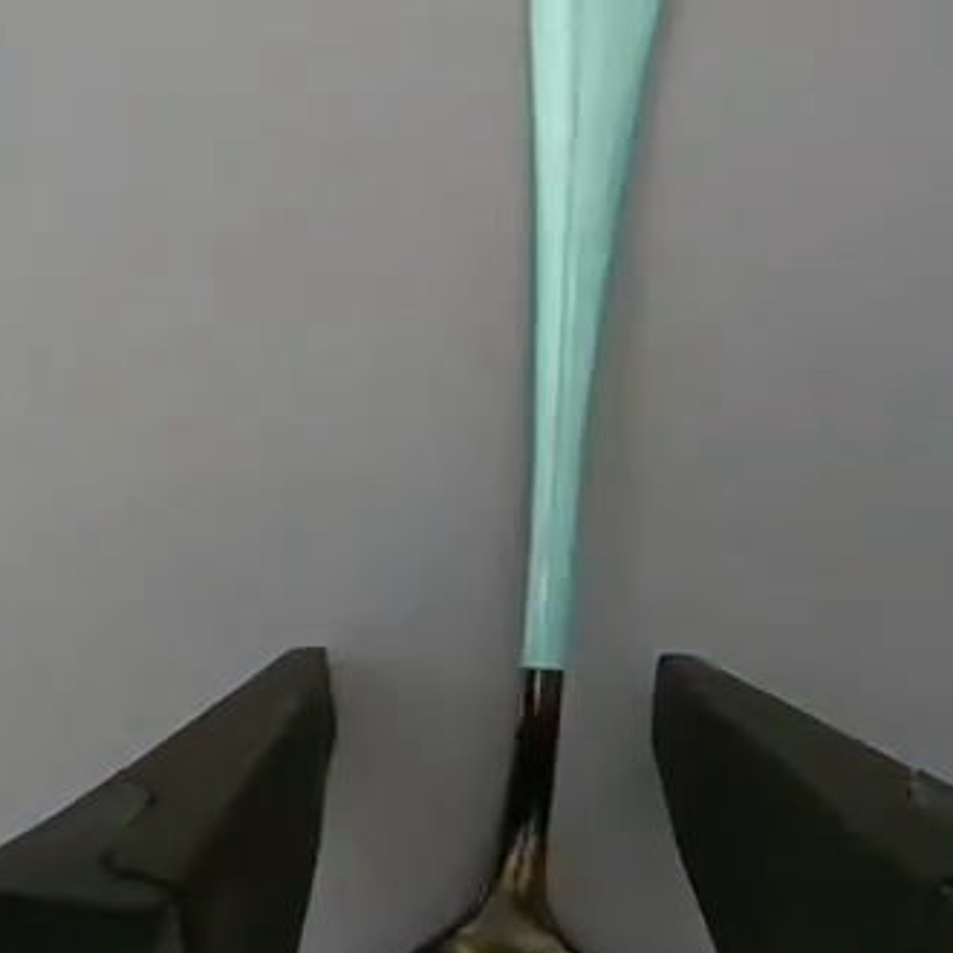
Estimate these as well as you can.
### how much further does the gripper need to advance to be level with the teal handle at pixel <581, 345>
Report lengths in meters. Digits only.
0.010

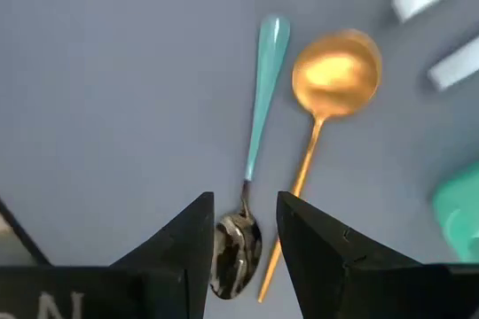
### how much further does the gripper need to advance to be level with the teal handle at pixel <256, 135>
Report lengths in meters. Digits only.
0.105

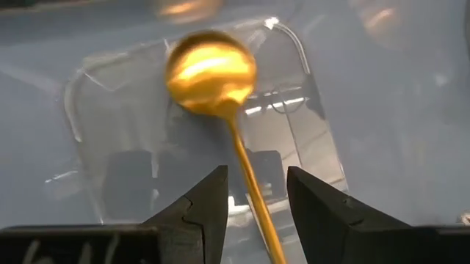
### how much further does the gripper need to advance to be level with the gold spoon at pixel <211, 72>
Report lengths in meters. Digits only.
0.028

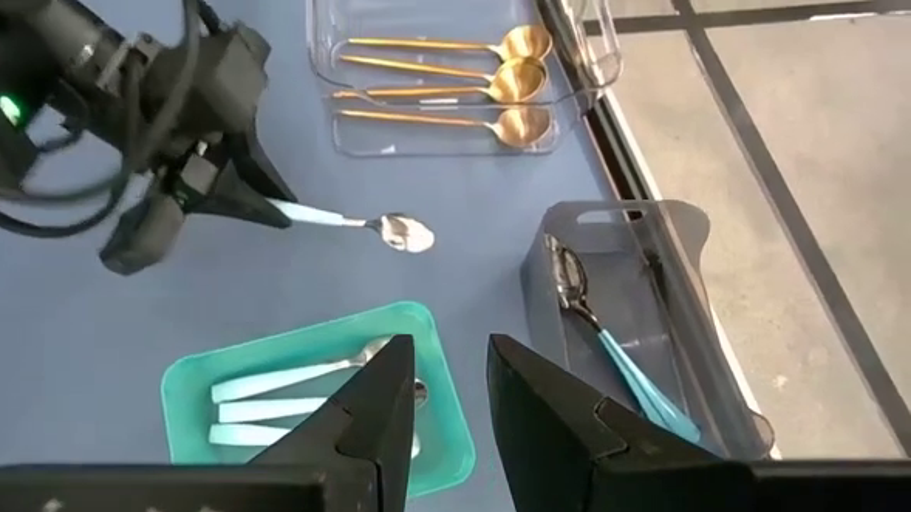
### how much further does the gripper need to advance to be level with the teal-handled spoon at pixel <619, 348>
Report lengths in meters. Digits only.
0.267

